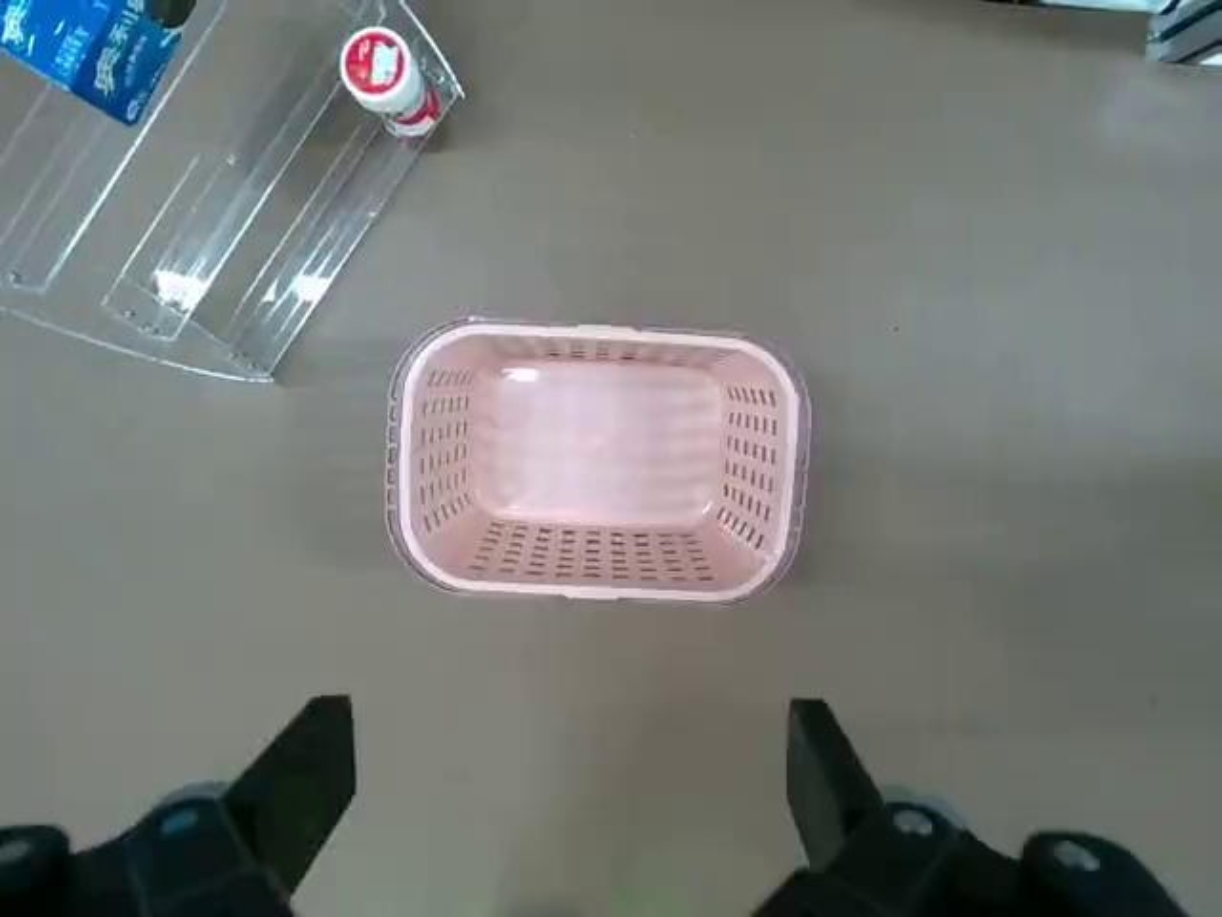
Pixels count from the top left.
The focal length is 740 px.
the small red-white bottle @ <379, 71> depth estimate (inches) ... 22
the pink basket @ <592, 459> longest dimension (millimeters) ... 296
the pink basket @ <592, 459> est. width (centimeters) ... 20
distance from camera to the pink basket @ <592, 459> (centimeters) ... 70
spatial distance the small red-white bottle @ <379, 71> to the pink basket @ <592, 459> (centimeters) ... 36
